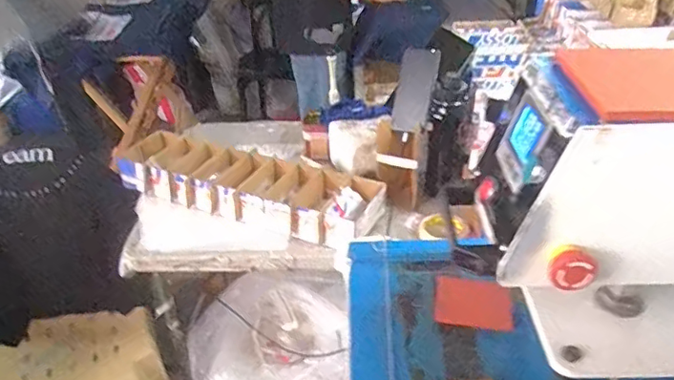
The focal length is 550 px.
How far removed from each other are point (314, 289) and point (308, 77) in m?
1.04

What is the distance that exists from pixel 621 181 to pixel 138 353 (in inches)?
49.29

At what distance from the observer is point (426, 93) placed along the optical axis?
1.16 metres

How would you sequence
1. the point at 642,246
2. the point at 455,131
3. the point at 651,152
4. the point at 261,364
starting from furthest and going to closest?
the point at 261,364 → the point at 455,131 → the point at 642,246 → the point at 651,152

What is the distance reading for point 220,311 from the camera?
147.5 cm

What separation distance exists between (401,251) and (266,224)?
1.451ft

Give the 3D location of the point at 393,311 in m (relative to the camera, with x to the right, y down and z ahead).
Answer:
(0.073, 0.158, 0.709)

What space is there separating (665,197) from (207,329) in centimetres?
113.4

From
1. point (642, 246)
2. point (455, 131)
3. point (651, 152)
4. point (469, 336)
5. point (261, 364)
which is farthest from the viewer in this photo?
point (261, 364)

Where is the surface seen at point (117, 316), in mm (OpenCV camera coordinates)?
(-601, 347, 1486)

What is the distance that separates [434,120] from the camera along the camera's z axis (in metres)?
1.18

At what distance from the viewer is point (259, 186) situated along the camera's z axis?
1224 millimetres

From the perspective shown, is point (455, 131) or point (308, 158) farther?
point (308, 158)

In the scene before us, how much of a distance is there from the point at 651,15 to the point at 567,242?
93.7 centimetres

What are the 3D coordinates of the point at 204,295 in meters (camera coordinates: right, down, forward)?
(-0.371, 0.296, 1.525)

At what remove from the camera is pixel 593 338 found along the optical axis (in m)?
0.58

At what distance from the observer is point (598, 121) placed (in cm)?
41.7

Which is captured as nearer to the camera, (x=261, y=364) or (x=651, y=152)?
(x=651, y=152)

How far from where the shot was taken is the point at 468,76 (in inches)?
49.99

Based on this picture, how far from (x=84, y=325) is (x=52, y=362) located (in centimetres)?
13.1

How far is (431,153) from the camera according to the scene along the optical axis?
121.5 cm

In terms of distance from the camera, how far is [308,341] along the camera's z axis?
4.634 feet

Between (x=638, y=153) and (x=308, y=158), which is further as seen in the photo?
(x=308, y=158)
